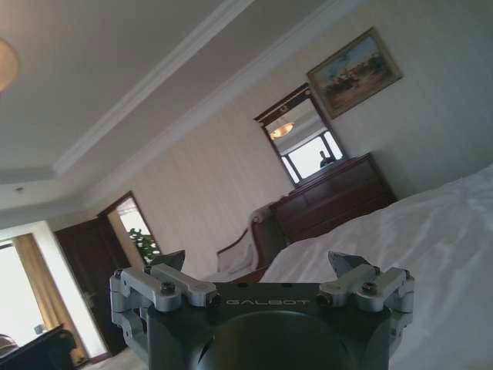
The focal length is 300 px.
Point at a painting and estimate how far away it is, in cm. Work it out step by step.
Pixel: (353, 71)
Opposite edges: (338, 51), (367, 99)
Size in pixels = sqrt((367 - 338)^2 + (99 - 51)^2) = 56 px
True size: about 59.3 cm
Distance = focal length * true size / size in pixels = 300 * 59.3 / 56 = 317.7 cm
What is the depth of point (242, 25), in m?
2.763
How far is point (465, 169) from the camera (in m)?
2.860
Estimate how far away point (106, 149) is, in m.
3.726
